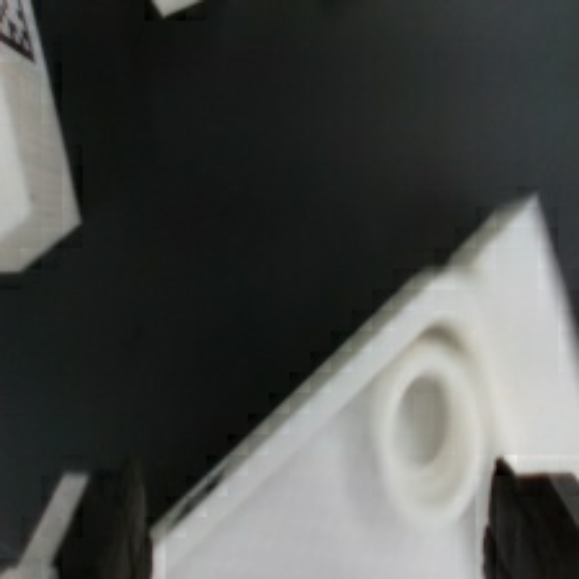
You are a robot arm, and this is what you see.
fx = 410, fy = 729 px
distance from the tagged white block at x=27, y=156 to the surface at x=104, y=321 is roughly 5 centimetres
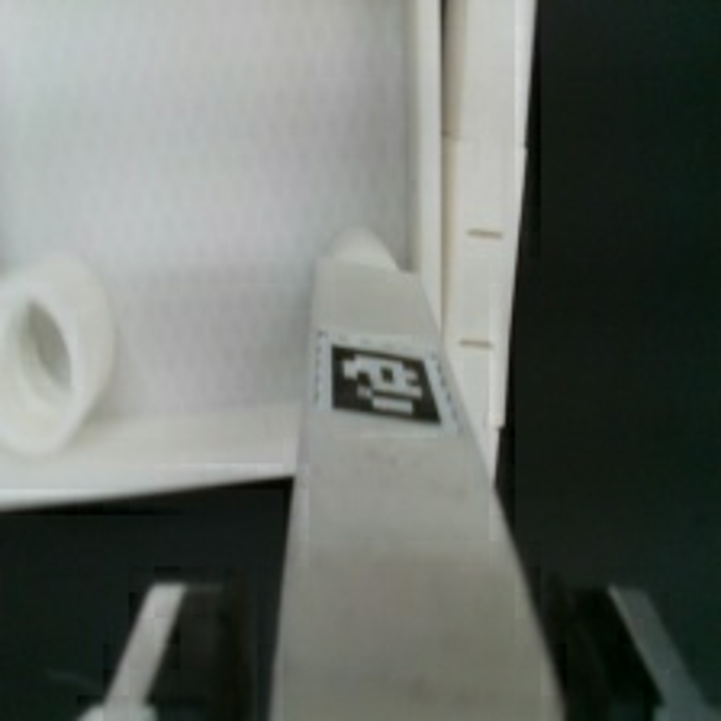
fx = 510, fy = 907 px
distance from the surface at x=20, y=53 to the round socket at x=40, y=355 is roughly 6 centimetres
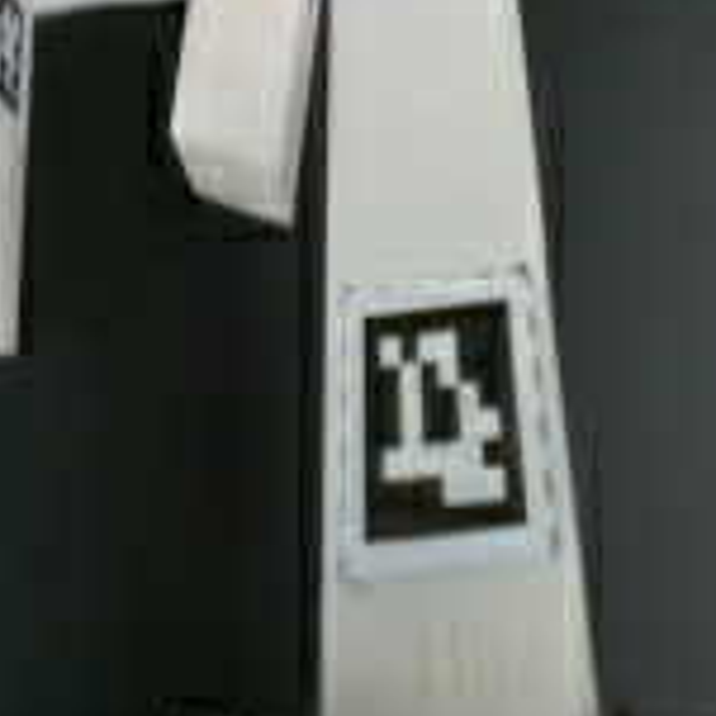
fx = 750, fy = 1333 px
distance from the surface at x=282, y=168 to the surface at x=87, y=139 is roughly 7 centimetres
